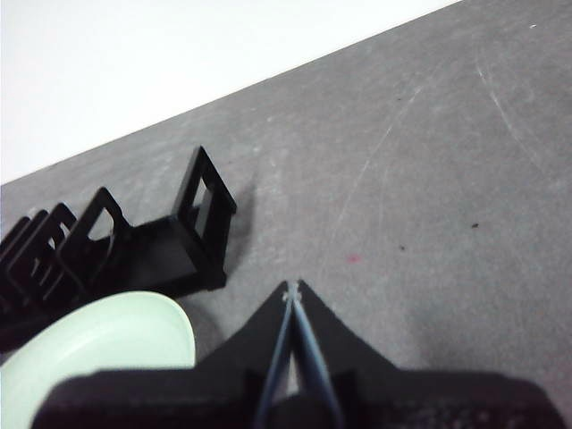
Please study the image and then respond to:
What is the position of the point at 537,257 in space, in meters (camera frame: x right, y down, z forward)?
(0.151, 0.028, 0.250)

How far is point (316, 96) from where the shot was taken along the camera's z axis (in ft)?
1.944

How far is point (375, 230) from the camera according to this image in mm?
323

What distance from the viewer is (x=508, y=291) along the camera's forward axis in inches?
9.45

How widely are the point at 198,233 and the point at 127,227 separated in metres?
0.136

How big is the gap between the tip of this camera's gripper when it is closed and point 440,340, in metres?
0.138

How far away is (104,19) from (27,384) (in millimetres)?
618

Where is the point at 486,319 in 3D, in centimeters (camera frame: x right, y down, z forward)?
(11.1, 6.1, 23.2)

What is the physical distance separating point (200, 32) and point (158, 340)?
1.910 ft

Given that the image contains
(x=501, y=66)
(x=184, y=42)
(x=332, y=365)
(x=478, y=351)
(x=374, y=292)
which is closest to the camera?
(x=332, y=365)

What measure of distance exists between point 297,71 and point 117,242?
0.455 m

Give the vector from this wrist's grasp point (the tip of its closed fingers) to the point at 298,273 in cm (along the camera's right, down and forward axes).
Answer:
(0.5, 2.2, 18.5)

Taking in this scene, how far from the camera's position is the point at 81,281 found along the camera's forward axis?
1.131ft

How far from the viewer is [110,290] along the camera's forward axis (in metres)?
0.376

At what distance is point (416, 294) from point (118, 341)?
0.755 feet

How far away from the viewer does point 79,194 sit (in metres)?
0.641

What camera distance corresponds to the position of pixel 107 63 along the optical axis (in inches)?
28.92

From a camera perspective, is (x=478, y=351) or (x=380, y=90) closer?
(x=478, y=351)

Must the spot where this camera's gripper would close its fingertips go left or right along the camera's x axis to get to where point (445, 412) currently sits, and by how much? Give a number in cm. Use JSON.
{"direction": "right", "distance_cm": 2.0}

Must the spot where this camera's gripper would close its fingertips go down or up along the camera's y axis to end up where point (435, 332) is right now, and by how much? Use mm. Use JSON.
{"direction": "down", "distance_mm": 44}

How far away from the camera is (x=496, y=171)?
324 millimetres

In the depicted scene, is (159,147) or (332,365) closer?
(332,365)

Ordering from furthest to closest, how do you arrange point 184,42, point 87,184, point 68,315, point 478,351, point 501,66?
point 184,42, point 87,184, point 501,66, point 68,315, point 478,351

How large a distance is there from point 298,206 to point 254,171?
0.379 feet

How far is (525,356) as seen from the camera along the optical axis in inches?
8.23

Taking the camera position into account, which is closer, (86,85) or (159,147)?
(159,147)

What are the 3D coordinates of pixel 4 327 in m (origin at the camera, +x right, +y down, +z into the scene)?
(-0.265, 0.105, 0.371)
